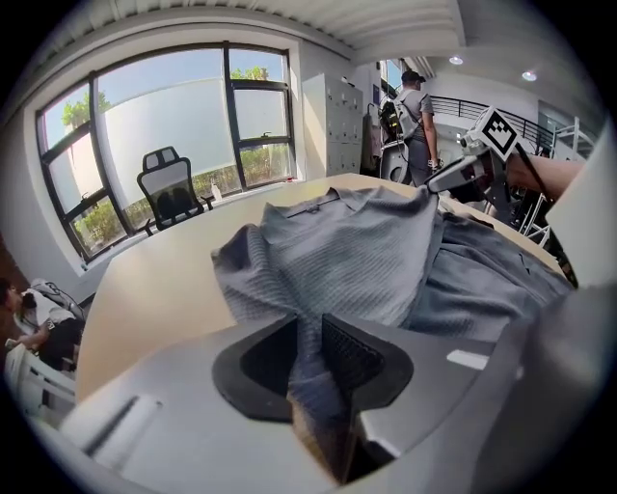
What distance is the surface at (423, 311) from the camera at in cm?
~10.7 cm
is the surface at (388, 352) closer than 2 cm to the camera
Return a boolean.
false
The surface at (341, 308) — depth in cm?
~13.0 cm
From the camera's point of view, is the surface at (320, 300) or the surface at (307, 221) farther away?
the surface at (307, 221)
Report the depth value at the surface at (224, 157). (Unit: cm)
~161.8 cm
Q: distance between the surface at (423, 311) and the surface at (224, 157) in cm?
~228.0 cm
